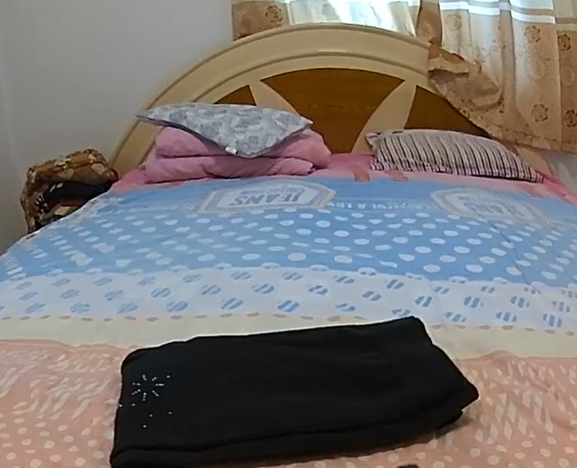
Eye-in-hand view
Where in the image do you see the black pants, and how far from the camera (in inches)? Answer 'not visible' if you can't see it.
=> [285, 396], 14.1 in
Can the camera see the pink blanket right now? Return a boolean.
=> True
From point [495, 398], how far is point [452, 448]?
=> As the crow flies, point [495, 398] to point [452, 448] is 3.4 in.
